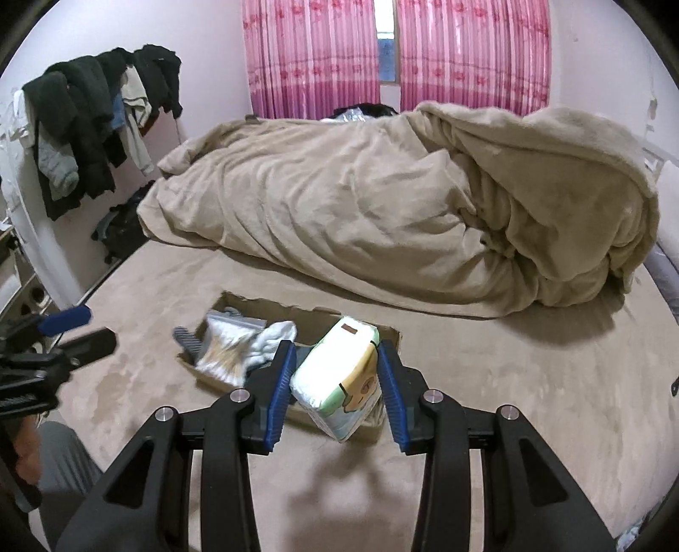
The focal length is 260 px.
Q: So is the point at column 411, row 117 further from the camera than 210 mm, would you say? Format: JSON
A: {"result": true}
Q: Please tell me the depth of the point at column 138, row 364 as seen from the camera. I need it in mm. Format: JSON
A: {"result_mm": 321}
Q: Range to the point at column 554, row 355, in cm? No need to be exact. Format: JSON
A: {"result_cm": 31}
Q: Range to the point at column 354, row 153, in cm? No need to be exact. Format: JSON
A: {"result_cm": 50}
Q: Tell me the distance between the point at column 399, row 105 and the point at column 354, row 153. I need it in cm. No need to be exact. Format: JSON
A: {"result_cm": 219}
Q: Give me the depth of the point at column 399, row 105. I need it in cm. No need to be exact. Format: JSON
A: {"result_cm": 207}
